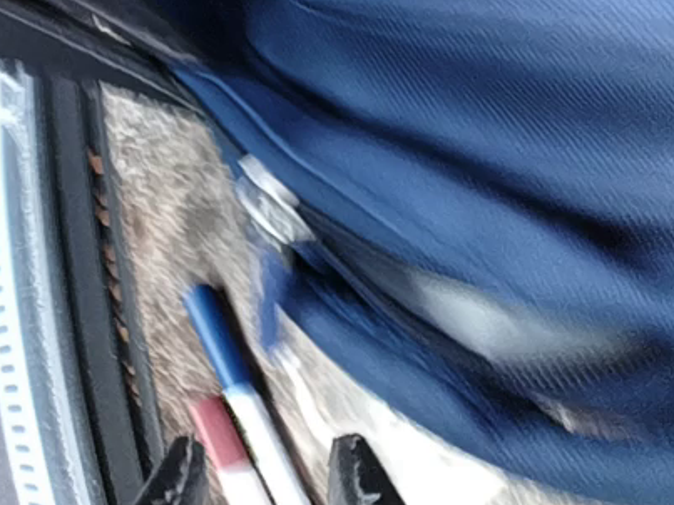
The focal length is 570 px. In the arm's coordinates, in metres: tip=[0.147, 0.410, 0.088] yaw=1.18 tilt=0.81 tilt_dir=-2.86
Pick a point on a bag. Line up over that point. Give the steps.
Bag: at (500, 12)
Going straight down, the gripper lands at: (415, 382)
Offset right in the image ≈ 0.043 m
Offset up in the image ≈ 0.074 m
Image right, in the arm's axes = (cos(yaw), sin(yaw)) = (cos(1.18), sin(1.18)) = (0.381, 0.925)
Image up, in the arm's axes = (-sin(yaw), cos(yaw)) = (-0.925, 0.381)
Move = offset right × image right + offset up × image up = 0.043 × (0.381, 0.925) + 0.074 × (-0.925, 0.381) = (-0.052, 0.068) m
Goal = tip + move = (0.147, 0.410) + (-0.052, 0.068) = (0.095, 0.478) m
Distance to move = √((-0.052)² + 0.068²) = 0.086 m
Lined up already (within 0.02 m)? 0.086 ≥ 0.02, so no
